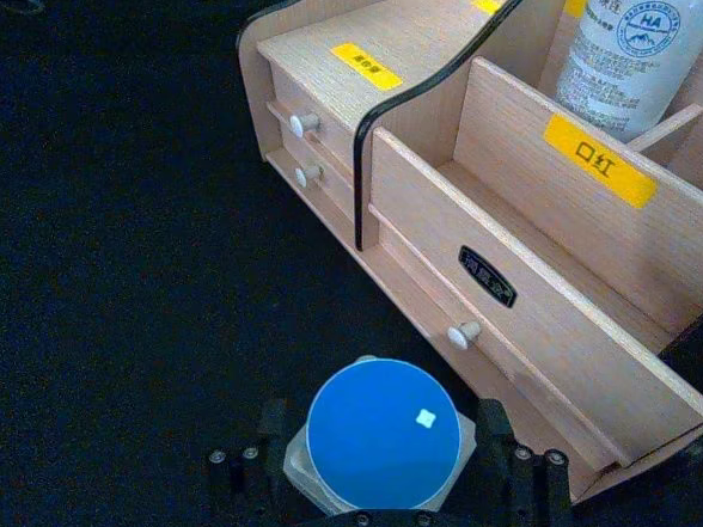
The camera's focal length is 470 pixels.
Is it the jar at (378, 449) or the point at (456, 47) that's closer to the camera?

the jar at (378, 449)

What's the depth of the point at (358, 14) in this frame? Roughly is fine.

11 in

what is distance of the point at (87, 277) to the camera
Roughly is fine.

11 in

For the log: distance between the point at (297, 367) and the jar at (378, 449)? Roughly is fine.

3 in

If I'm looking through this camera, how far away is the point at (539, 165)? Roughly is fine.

8 in

